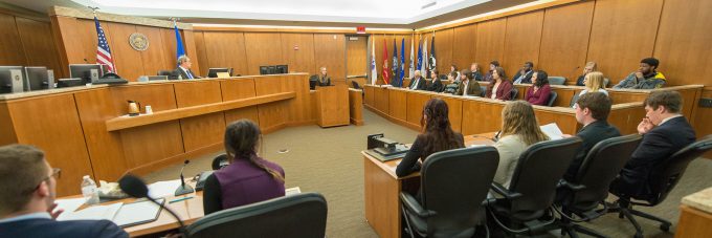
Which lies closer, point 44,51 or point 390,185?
point 390,185

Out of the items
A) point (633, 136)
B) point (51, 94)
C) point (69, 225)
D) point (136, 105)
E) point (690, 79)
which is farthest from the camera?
point (690, 79)

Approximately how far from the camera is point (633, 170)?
2180mm

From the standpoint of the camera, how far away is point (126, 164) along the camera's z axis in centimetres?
379

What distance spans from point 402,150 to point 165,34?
701cm

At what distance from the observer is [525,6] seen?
7086 millimetres

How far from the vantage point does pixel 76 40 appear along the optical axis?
17.2 feet

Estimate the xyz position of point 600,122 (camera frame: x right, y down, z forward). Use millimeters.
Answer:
(1803, 23, 2131)

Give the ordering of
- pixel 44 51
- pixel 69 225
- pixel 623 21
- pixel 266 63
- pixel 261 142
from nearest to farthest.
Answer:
pixel 69 225, pixel 261 142, pixel 623 21, pixel 44 51, pixel 266 63

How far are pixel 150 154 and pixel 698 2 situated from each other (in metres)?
8.51

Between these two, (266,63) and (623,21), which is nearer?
(623,21)

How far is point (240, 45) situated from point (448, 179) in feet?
29.2

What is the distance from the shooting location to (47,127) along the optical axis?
8.25ft

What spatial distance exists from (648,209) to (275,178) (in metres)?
3.50

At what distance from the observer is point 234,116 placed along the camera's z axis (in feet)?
17.8

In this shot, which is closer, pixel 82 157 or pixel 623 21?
pixel 82 157

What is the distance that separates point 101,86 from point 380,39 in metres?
8.92

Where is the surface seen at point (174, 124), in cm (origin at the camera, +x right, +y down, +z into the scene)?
(-277, 8, 441)

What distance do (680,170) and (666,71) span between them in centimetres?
421

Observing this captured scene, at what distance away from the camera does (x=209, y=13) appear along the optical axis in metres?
7.31

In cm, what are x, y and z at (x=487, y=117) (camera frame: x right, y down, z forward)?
(189, -2, 415)

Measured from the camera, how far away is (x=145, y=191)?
2.87 feet

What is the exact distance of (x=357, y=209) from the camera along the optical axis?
293 cm
